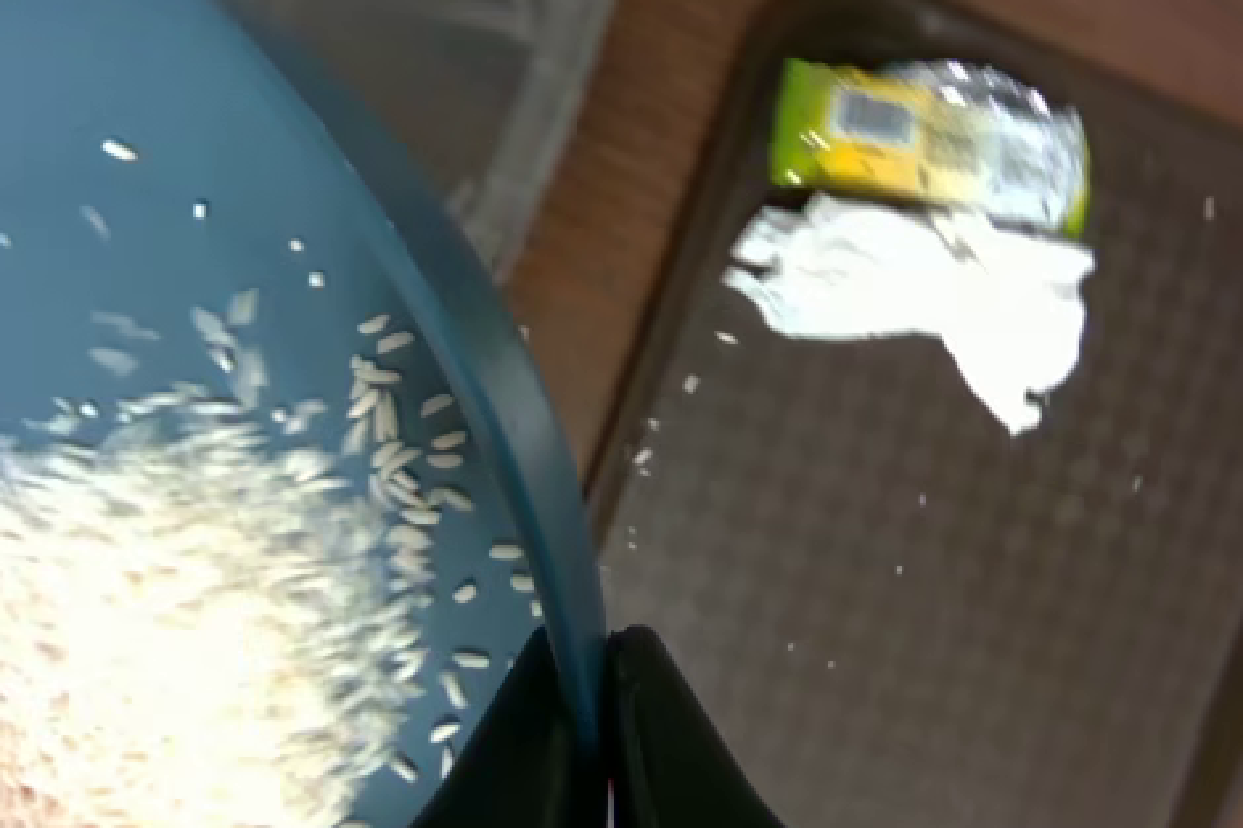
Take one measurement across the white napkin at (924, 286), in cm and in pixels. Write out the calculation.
Real size: about 13.3 cm
Edges: (759, 214), (1077, 353)
Size in the image = sqrt((1077 - 759)^2 + (353 - 214)^2) = 347 px
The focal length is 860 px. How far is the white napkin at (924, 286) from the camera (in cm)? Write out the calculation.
Distance from the camera = focal length * real size / size in the image = 860 * 13.3 / 347 = 33.0 cm
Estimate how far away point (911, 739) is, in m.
0.348
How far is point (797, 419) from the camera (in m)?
0.336
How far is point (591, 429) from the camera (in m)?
0.329
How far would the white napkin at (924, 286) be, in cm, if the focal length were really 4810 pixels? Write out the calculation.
Distance from the camera = focal length * real size / size in the image = 4810 * 13.3 / 347 = 184.4 cm
